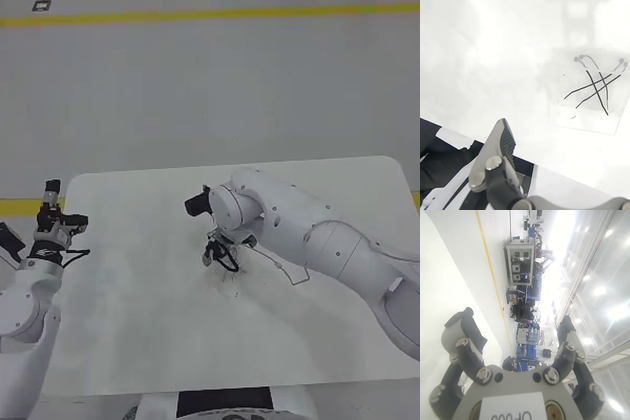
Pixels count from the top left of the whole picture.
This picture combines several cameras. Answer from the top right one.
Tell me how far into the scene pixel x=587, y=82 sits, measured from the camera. 18.3cm
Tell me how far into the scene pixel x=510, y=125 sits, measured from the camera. 30.8cm
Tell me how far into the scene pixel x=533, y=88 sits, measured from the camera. 22.7cm
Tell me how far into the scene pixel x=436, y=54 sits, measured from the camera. 26.2cm
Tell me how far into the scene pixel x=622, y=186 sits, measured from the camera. 30.5cm
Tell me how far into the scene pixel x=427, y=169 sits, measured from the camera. 95.0cm
